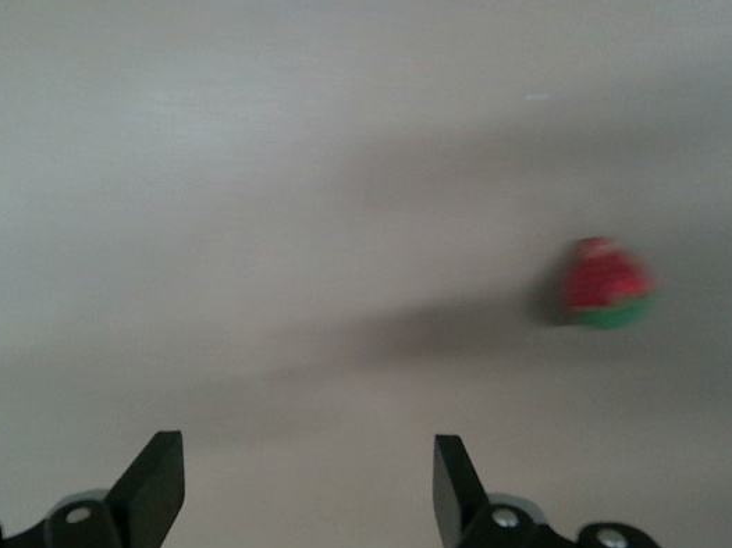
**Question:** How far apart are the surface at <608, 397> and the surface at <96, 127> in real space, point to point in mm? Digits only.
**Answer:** 269

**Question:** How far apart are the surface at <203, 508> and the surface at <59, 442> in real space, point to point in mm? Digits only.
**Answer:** 89

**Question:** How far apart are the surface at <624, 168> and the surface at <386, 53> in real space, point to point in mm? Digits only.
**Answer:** 110

